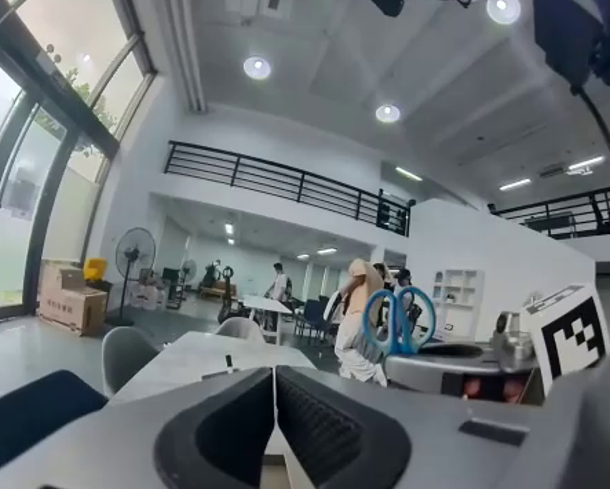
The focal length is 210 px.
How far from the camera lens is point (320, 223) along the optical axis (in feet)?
13.754

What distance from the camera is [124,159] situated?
230.6 centimetres

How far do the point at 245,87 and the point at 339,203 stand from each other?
11.229 ft

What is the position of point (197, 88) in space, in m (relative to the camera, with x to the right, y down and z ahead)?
(-1.960, -3.120, 3.240)

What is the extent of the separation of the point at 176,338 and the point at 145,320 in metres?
0.734

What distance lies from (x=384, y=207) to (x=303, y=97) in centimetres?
319.9

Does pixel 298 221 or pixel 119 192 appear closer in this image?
pixel 119 192

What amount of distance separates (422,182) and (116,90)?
7219 mm

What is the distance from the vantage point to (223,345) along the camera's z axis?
857mm

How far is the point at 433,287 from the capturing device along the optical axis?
3749 mm

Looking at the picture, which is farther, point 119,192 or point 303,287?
point 303,287

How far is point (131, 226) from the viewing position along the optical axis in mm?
2792

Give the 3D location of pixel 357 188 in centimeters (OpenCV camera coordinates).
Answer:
(118.1, -126.0, 464.4)

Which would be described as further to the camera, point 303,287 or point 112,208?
point 303,287

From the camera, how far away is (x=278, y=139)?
13.908 feet

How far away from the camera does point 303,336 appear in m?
3.942

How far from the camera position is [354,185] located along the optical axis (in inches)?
183.05

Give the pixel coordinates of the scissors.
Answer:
(397, 317)
